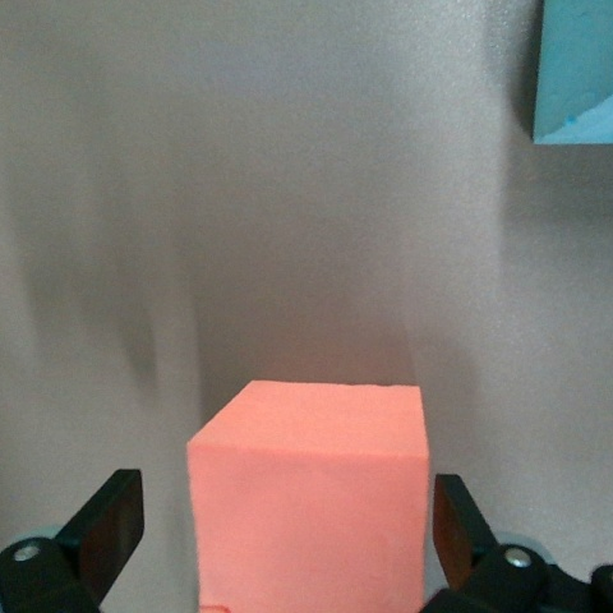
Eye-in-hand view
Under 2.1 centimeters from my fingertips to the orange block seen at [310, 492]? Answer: No.
